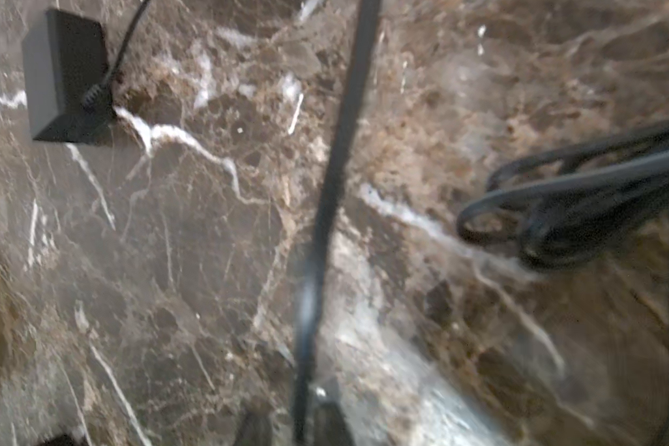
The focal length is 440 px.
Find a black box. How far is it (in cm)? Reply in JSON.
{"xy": [65, 45], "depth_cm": 18.4}
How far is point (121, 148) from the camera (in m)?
0.204
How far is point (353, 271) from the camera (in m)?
0.126
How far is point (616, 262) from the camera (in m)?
0.088
